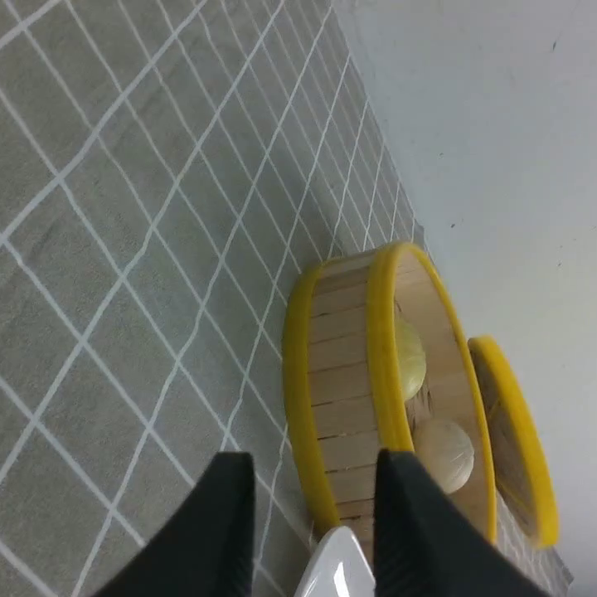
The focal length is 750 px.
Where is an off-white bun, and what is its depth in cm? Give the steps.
Position in the image: (444, 448)
Opposite edges: (424, 421), (467, 480)
Size in pixels = sqrt((467 - 424)^2 + (480 - 421)^2) = 73 px
Actual size: about 5.0 cm
Depth = focal length * actual size / size in pixels = 750 * 5.0 / 73 = 51.4 cm
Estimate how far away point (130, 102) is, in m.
0.340
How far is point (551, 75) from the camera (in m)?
0.766
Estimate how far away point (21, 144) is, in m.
0.263
